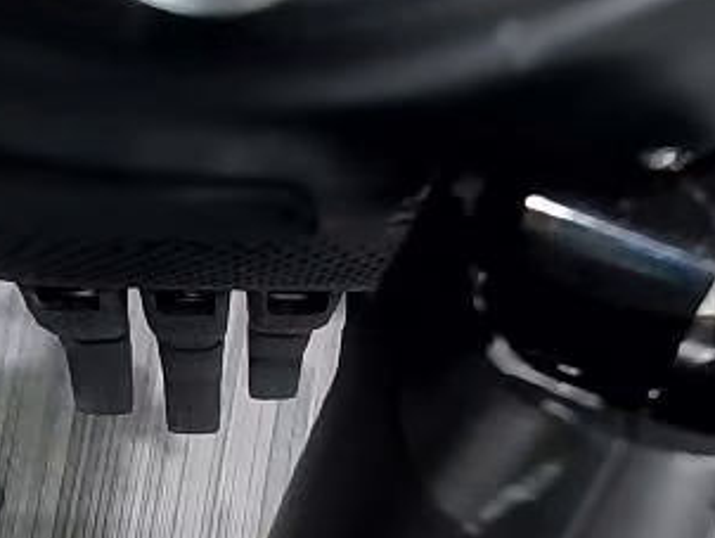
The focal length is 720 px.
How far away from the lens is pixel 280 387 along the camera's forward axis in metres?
0.165

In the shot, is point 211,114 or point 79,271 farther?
point 79,271

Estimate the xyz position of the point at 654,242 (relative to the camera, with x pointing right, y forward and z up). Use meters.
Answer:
(0.023, 0.062, 0.002)

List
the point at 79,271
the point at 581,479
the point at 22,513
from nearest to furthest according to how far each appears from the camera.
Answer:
the point at 581,479
the point at 79,271
the point at 22,513

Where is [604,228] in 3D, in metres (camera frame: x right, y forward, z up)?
(0.020, 0.062, 0.003)

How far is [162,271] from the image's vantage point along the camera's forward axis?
83mm

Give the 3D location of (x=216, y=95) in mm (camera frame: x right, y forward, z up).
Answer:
(-11, 59, 13)

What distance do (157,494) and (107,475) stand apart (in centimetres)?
4.7

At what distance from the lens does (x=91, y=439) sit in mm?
567

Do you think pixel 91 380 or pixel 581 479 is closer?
pixel 581 479

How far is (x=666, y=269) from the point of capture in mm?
62

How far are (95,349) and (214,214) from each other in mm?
86

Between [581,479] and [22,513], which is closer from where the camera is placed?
[581,479]

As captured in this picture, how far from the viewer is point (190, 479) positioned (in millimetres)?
603

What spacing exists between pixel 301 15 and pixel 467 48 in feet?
0.040

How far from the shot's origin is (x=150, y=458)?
1.933 ft

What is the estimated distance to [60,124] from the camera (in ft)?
0.195

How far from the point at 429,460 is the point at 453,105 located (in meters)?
0.028

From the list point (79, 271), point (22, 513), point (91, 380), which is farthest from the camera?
point (22, 513)

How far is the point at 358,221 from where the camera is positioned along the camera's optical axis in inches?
2.82

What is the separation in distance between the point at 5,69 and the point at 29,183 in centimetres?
1.1

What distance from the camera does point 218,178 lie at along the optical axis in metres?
0.064
